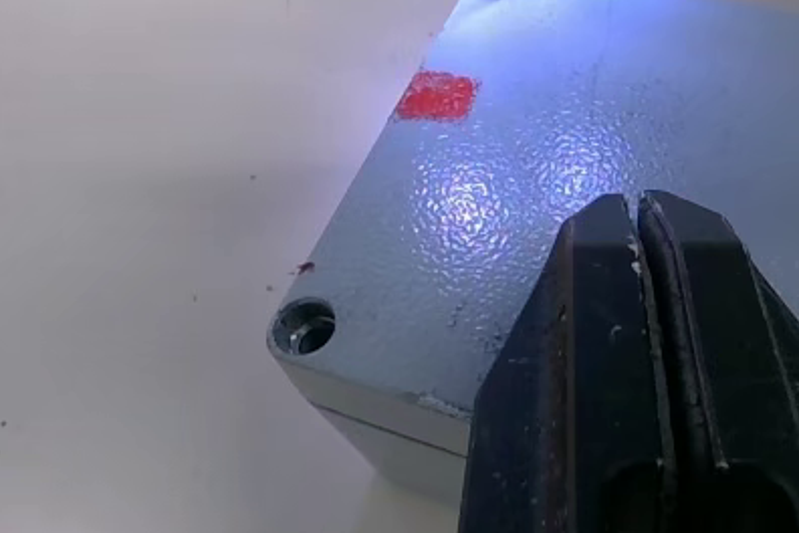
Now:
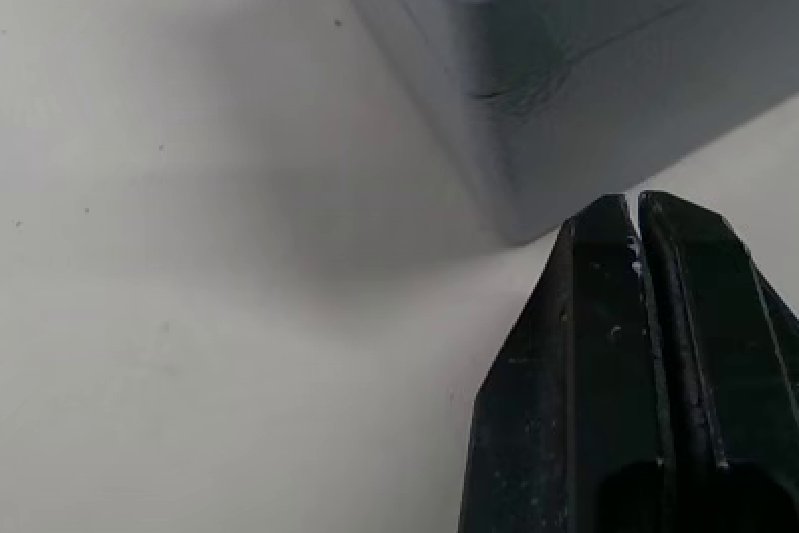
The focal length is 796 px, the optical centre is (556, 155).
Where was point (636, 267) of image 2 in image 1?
on the gripper
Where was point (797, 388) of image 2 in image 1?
on the gripper
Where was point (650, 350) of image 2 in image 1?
on the gripper
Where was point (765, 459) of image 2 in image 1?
on the gripper
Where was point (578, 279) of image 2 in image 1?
on the gripper
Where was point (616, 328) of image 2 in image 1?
on the gripper
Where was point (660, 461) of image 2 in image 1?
on the gripper
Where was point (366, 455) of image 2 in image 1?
out of view
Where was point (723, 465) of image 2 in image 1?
on the gripper
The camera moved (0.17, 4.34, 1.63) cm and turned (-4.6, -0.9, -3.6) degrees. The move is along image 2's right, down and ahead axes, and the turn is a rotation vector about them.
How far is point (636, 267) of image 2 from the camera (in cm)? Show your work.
Same point in image 1: it moves with the camera, so can't triangulate
Depth ≈ 7.8 cm
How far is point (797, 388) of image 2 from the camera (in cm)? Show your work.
Same point in image 1: it moves with the camera, so can't triangulate
Depth ≈ 6.4 cm
